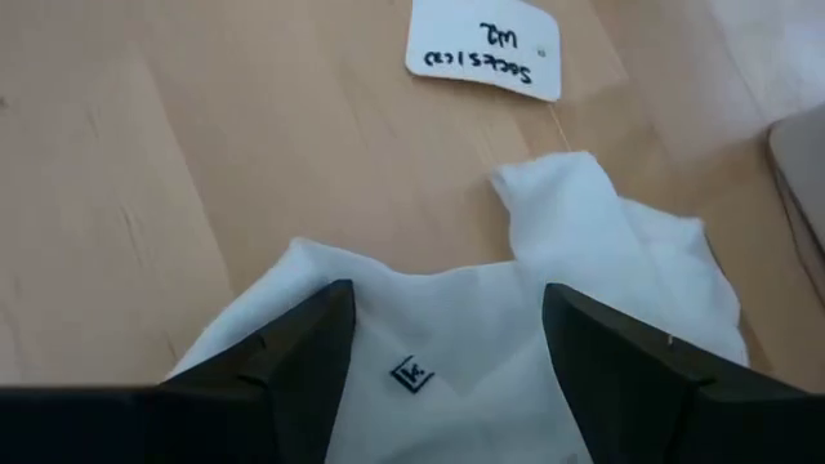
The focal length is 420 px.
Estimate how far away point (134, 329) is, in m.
0.102
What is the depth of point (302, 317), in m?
0.080
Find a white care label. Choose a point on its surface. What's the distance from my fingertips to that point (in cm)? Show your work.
Where the fingertips would meet: pixel (452, 303), depth ≈ 10.9 cm
White care label: pixel (482, 40), depth ≈ 13.2 cm
Ahead = object depth − fingertip depth = 13.2 − 10.9 = 2.3 cm
Right of the fingertips ≈ 1.2 cm
Down from the fingertips ≈ -7.9 cm
Distance = √(ahead² + right² + down²) = √(2.3² + 1.2² + (-7.9)²) = 8.3 cm
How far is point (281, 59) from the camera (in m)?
0.119
